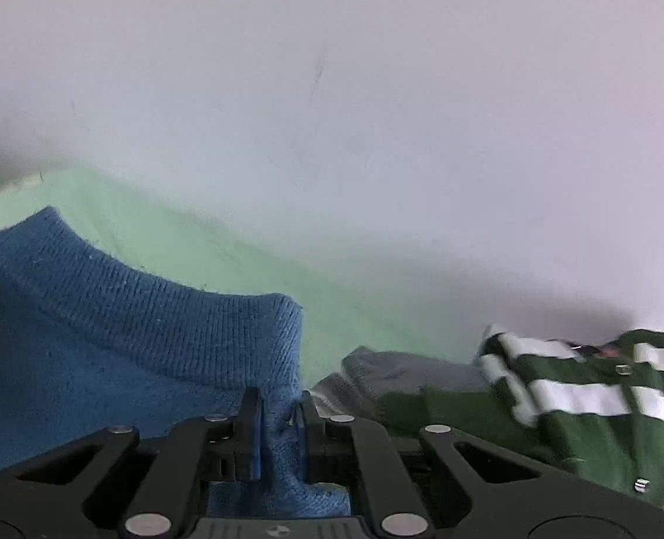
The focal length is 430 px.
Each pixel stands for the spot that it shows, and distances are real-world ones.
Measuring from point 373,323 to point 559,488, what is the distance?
37.6 centimetres

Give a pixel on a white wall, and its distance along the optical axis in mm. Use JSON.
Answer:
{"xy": [340, 87], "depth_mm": 375}

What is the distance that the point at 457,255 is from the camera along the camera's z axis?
1.337 feet

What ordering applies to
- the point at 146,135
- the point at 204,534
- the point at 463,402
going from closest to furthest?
the point at 204,534
the point at 463,402
the point at 146,135

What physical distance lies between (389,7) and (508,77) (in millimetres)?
117

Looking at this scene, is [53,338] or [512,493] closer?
[512,493]

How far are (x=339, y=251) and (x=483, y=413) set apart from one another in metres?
0.224

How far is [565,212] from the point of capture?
0.362 m

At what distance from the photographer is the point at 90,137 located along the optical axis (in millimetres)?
461

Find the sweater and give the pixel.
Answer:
(47, 345)

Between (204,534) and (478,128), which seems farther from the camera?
(478,128)

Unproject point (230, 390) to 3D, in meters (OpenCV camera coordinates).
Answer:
(-0.033, 0.040, 0.140)

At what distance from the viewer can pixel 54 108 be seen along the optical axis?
0.457 m

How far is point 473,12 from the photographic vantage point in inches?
12.47

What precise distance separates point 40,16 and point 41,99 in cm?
11.8

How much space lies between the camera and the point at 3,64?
0.448 m

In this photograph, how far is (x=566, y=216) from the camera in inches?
14.31

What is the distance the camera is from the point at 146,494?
58 mm

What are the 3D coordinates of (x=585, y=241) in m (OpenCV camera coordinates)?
(0.241, -0.030, 0.365)
